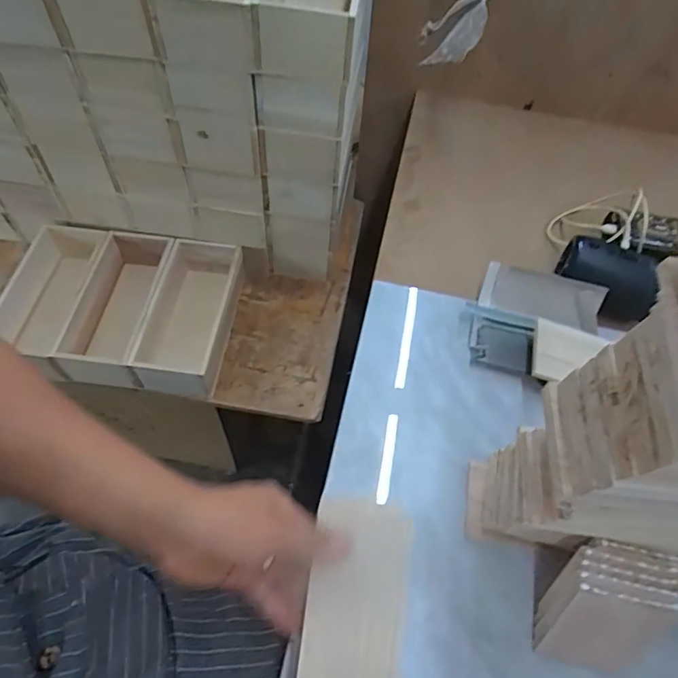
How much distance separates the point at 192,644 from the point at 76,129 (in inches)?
26.12

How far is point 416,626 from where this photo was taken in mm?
432

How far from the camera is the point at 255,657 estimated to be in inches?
16.62

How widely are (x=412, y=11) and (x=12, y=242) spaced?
2.633ft

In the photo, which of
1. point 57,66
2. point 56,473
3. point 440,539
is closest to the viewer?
point 56,473

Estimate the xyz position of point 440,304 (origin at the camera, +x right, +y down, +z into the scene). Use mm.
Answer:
(122, -42, 609)

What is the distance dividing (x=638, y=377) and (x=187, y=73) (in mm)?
583

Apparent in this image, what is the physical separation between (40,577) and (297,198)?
22.55 inches

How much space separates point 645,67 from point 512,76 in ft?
0.646

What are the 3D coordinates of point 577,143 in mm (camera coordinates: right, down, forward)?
(341, -279, 725)

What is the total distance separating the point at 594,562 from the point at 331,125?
1.817ft

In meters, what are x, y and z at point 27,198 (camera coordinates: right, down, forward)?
(-0.521, -0.235, 0.850)

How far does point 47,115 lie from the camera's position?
69.4cm

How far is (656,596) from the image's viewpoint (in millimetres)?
382

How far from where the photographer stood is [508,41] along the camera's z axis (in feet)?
2.479

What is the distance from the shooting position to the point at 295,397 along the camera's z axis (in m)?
0.807

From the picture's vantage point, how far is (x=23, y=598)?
387 millimetres

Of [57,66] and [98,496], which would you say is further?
[57,66]

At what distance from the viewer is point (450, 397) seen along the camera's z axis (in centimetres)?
55.9

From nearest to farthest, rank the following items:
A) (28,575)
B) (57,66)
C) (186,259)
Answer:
1. (28,575)
2. (57,66)
3. (186,259)

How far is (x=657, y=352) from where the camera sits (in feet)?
0.818

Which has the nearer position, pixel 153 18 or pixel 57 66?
pixel 153 18

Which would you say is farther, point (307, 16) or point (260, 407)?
point (260, 407)
